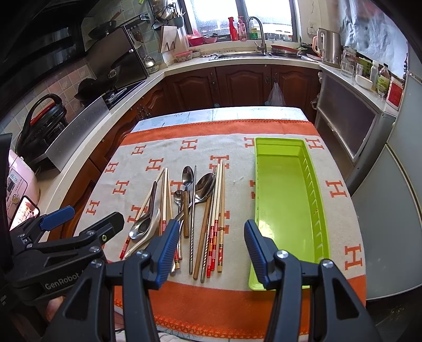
Comparing the steel soup spoon near (143, 223) with point (104, 176), the object at greater depth is point (104, 176).
The estimated depth of the empty lime green tray near (283, 199) from the camera is 28.5 cm.
Ranking the table near (224, 112) and the white ceramic spoon near (143, 239) by depth, the farther comes out as the table.
